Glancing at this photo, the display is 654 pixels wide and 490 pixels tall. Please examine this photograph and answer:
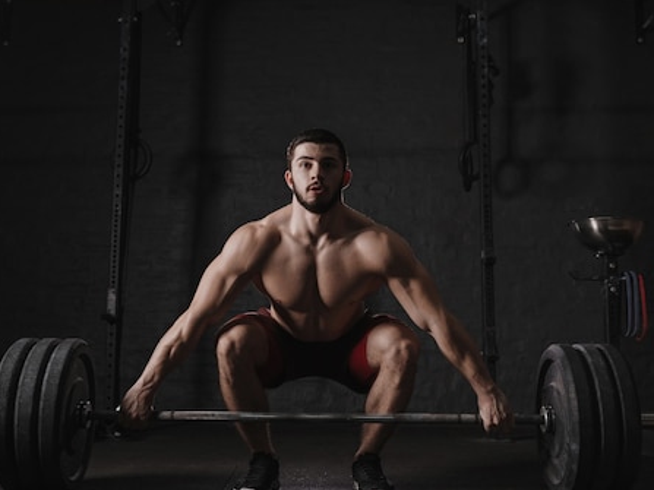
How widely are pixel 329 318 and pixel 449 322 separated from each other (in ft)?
1.19

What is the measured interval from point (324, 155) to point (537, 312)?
241 centimetres

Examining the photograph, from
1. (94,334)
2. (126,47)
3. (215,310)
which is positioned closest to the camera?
(215,310)

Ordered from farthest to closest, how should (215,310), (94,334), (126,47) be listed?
(94,334) > (126,47) > (215,310)

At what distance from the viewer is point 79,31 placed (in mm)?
4455

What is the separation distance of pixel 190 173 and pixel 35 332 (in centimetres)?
122

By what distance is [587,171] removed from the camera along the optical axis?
4279 mm

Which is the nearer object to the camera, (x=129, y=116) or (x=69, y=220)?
(x=129, y=116)

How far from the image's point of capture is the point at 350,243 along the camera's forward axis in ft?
7.30

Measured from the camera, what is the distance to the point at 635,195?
424cm

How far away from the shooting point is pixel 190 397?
4.14m

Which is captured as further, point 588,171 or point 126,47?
point 588,171

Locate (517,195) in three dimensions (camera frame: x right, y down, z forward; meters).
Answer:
(1.06, -0.28, 4.28)

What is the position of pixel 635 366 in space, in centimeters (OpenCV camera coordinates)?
(163, 64, 409)

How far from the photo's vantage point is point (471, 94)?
13.3 feet

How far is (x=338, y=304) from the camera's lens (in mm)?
2242

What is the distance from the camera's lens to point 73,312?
4218mm

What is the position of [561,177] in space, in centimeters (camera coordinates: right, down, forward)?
(130, -38, 429)

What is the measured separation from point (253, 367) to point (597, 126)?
9.51 ft

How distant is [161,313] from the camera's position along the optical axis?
422cm

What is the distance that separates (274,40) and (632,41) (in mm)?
2045

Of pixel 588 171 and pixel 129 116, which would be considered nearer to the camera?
pixel 129 116

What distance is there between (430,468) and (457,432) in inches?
43.3
